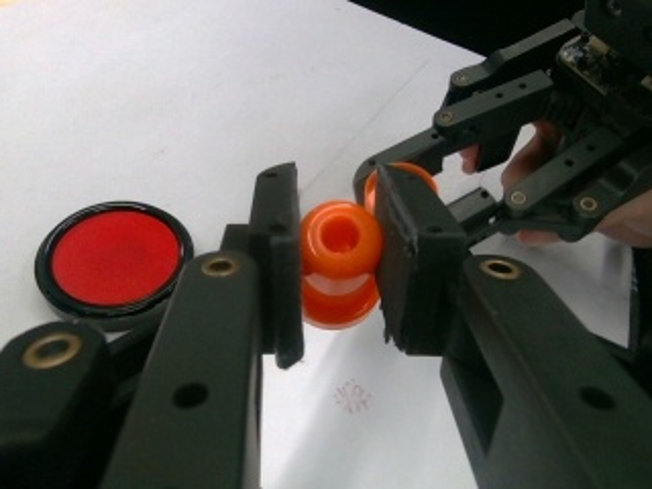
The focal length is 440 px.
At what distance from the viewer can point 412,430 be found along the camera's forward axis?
0.623 ft

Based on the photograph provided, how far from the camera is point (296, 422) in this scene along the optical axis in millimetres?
181

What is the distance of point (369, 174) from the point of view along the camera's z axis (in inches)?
6.81

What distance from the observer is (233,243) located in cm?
8.9

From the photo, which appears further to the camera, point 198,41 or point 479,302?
point 198,41

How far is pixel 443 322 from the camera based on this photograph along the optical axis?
8.7 centimetres

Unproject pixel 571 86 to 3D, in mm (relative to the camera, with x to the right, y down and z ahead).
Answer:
(96, -62, 178)

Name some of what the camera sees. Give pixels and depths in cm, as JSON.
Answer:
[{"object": "orange stamp", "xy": [341, 245], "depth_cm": 10.4}]

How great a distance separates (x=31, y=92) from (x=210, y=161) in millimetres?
129

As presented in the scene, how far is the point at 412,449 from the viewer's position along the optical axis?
0.607 feet

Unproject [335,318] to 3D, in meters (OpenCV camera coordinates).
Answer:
(0.002, 0.018, 0.106)

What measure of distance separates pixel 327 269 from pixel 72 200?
0.19 metres

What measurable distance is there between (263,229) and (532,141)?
18.7cm

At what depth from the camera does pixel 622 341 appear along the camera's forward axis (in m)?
0.25

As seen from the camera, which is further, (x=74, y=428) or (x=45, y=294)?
(x=45, y=294)

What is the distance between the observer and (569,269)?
0.915 ft

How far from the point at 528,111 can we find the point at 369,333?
12.1cm

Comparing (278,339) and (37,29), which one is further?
(37,29)
